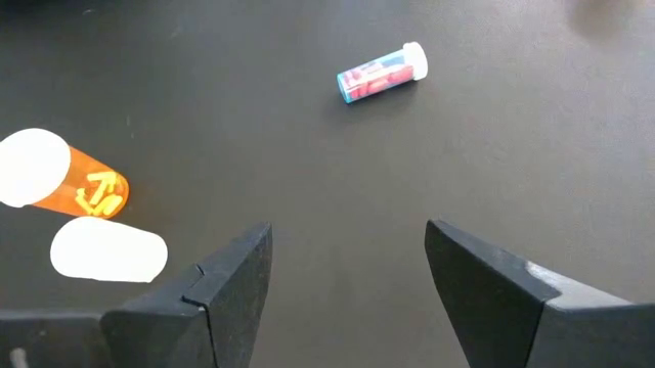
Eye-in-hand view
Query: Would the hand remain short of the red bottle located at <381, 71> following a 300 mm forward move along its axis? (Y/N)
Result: N.
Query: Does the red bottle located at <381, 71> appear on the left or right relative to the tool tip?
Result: Right.
